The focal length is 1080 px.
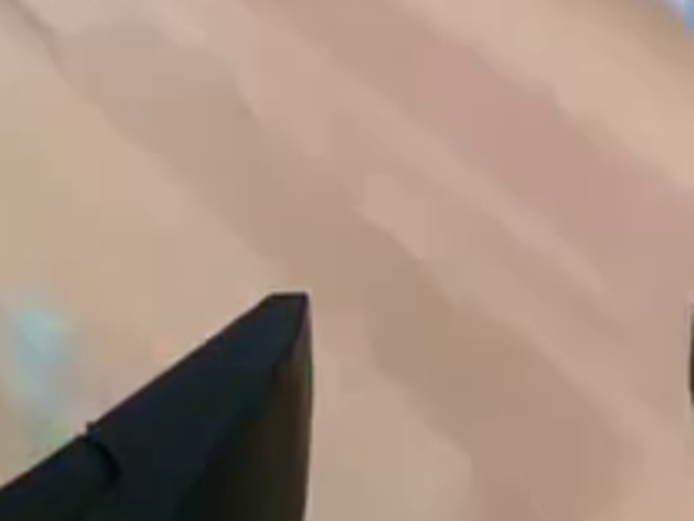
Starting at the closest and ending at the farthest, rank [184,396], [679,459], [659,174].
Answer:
[184,396], [679,459], [659,174]

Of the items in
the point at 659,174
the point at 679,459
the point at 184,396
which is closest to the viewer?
the point at 184,396

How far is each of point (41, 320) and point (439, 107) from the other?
0.21 metres

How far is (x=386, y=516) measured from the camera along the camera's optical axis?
442 millimetres

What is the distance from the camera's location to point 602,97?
475 mm

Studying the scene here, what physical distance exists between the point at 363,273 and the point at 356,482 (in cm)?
9.1

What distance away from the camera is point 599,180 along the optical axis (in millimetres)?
462

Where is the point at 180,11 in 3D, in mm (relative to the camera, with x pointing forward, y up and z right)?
(570, 133, -87)

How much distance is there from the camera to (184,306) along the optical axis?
1.658 ft

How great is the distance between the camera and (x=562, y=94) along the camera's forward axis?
1.581ft

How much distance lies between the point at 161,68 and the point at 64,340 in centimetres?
14.7

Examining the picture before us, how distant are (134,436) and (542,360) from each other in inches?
15.00

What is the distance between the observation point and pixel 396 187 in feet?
1.61

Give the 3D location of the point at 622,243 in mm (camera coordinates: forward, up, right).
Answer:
(450, 7, 117)

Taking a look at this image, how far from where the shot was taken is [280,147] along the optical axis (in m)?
0.52

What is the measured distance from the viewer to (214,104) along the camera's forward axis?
0.54 m

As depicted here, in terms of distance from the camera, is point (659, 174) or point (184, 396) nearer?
point (184, 396)

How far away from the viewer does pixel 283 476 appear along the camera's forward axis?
9.2cm

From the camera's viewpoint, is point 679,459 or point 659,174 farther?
point 659,174

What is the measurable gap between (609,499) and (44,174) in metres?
0.32

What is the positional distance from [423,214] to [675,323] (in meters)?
0.12

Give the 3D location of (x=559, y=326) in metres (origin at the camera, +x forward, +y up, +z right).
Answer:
(0.446, -0.027, 0.089)
